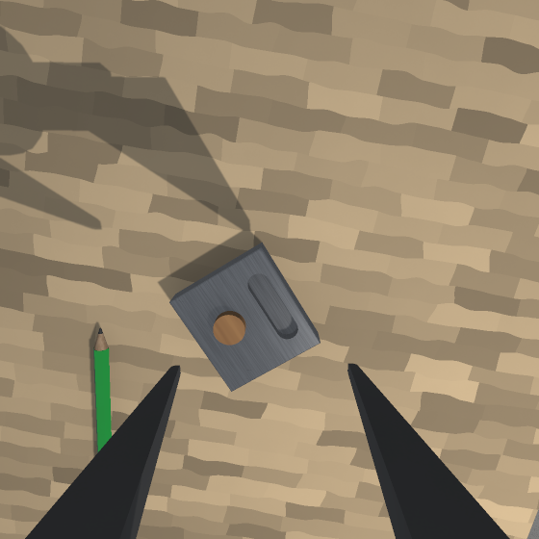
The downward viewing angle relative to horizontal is 76 degrees.
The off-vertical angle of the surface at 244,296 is 89 degrees.
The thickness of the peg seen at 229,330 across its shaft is 2 cm.
